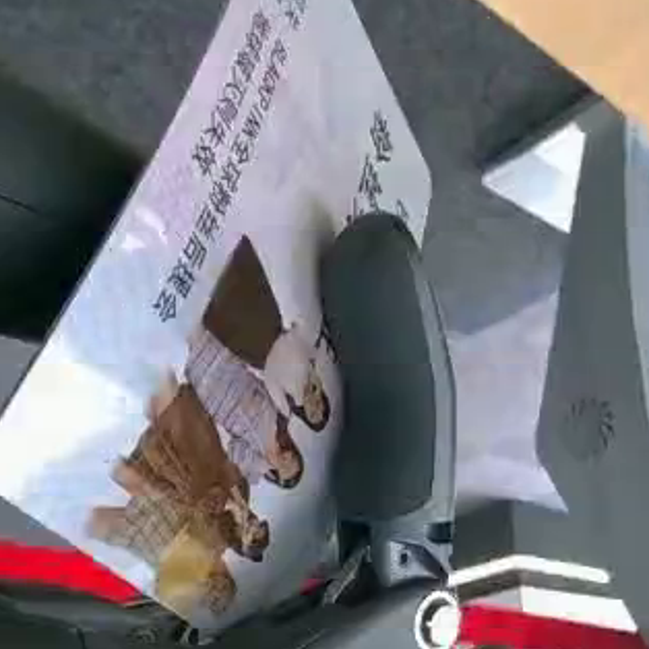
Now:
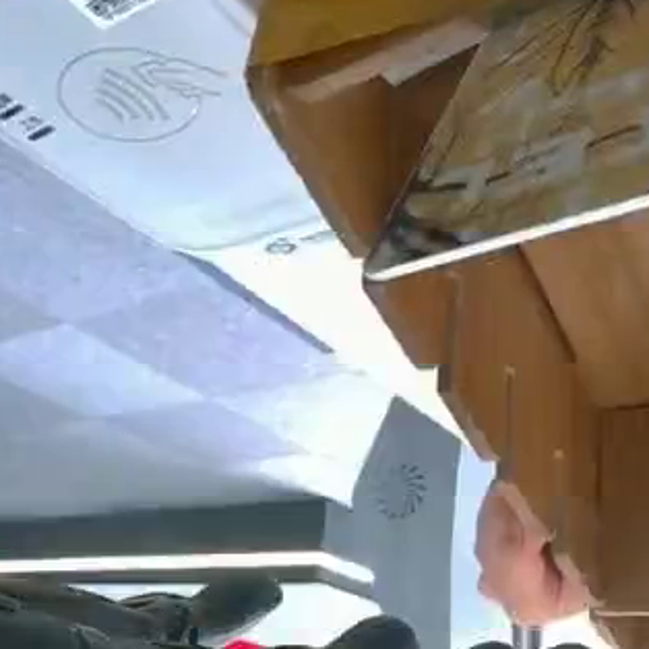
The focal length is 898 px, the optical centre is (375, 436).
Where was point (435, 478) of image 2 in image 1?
[620, 401]
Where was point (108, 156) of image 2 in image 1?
out of view
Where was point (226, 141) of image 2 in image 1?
out of view
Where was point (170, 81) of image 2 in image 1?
out of view
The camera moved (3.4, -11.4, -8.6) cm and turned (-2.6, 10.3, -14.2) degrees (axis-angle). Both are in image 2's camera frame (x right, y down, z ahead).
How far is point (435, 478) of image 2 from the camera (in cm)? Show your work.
In image 1: (620, 401)
Lens distortion: small
With the camera's turn undone = (620, 401) rotated by (2.6, -10.3, 14.2) degrees = (461, 402)
Shift in y = 402 - 478 = -76 px
Pixels from centre = 402 - 436 = -34 px
Depth = (focal length × move down - pixels from centre × move ahead) / shift = (898 × (-11.4) - (-34) × (-8.6)) / (-76) = (-10237.2 - 292.4) / (-76) = -10529.6 / (-76) = 138.5 cm
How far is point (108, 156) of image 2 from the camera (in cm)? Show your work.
In image 1: out of view, so can't triangulate
Depth by eye ≈ 21.5 cm
